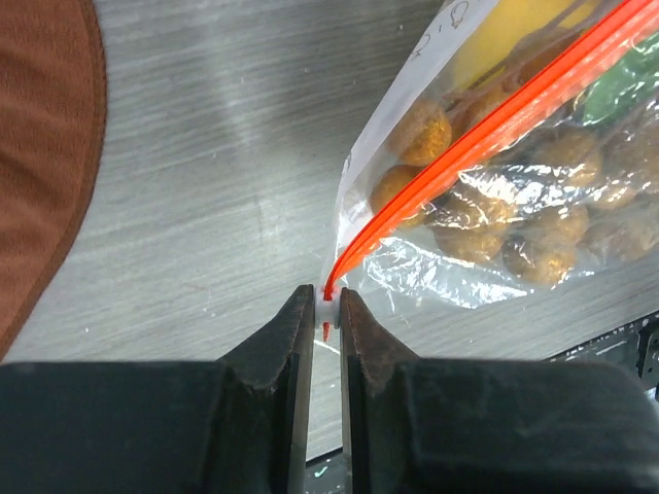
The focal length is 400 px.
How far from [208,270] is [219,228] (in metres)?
0.027

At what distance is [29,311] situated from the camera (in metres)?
0.222

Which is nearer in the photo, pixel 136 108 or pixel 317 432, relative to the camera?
pixel 136 108

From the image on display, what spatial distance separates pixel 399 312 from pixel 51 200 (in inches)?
9.11

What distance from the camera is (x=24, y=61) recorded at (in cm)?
17.9

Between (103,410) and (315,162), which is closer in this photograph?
(103,410)

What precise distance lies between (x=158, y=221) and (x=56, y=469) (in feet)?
0.705

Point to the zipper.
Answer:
[484,128]

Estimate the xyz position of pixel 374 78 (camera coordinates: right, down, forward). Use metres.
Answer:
(0.026, -0.100, 0.236)

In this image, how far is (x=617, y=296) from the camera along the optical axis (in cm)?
38.5

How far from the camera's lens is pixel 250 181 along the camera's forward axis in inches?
9.28

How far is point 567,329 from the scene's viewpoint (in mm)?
380

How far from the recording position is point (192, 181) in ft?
0.740

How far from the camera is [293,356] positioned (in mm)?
86

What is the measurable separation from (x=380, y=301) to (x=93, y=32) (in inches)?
9.06

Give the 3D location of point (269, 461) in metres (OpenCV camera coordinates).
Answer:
(-0.010, 0.035, 0.065)

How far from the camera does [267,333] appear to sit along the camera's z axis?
3.89 inches

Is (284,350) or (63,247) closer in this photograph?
(284,350)
